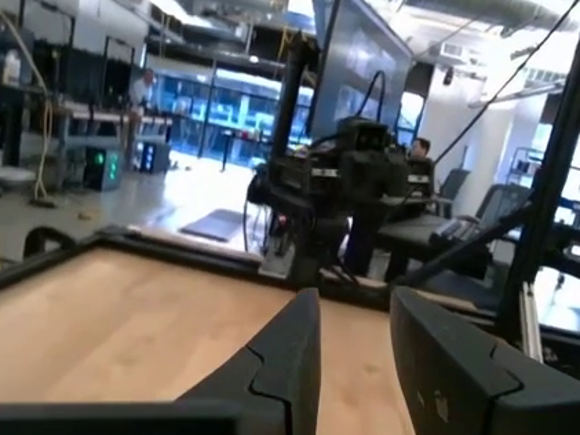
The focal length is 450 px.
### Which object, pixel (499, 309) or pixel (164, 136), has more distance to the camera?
pixel (164, 136)

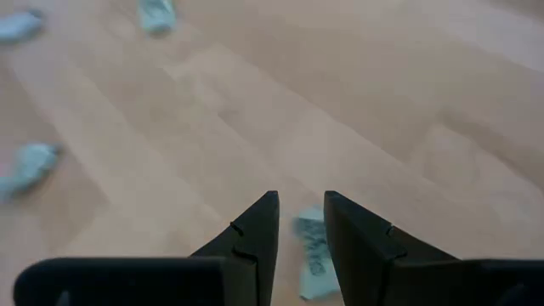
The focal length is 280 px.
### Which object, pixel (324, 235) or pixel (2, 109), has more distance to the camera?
pixel (2, 109)

